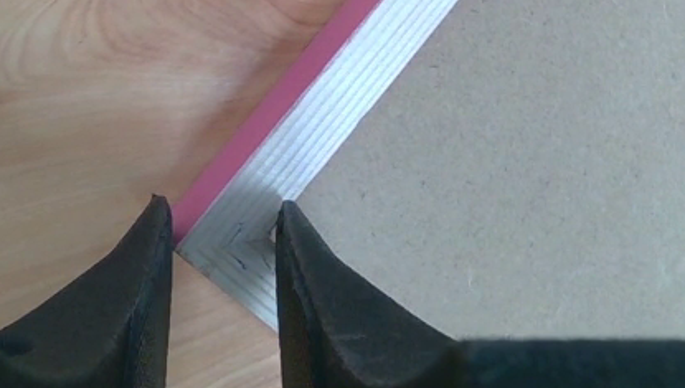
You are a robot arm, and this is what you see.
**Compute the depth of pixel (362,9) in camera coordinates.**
16.2 centimeters

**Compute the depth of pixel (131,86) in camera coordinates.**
15.0 centimeters

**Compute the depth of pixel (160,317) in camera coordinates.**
10.9 centimeters

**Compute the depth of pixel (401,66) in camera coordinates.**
16.8 centimeters

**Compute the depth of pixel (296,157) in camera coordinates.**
15.7 centimeters

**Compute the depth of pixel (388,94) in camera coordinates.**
16.9 centimeters

